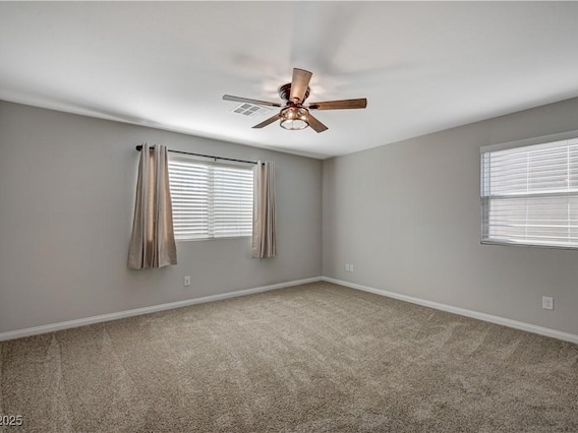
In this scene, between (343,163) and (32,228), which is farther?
(343,163)

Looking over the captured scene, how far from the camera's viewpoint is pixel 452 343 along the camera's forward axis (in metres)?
2.96

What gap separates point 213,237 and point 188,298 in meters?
0.94

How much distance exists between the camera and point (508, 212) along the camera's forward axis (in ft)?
11.3

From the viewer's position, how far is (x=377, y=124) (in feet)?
12.4

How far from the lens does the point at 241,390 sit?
2.15 meters

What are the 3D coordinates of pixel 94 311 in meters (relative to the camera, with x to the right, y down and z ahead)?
(-2.32, 1.13, 3.52)

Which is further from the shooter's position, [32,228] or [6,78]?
[32,228]

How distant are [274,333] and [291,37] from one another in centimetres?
279

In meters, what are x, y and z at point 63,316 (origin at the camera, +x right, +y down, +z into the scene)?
(-2.54, 1.13, 3.34)

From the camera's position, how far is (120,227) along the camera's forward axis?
371 cm

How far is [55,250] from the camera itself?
330 centimetres

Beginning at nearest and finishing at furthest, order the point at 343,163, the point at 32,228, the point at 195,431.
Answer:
the point at 195,431 → the point at 32,228 → the point at 343,163

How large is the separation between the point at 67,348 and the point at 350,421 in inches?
107

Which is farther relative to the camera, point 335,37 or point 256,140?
point 256,140

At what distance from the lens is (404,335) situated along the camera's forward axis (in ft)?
10.3

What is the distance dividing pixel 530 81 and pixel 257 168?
3.54 m

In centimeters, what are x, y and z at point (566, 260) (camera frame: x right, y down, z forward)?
(285, 45, 301)

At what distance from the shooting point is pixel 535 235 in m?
3.23

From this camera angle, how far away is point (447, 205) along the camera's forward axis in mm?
4004

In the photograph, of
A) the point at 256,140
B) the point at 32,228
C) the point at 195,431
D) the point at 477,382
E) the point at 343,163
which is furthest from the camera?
the point at 343,163

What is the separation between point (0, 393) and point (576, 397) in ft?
13.3

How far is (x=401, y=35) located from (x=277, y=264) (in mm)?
3989
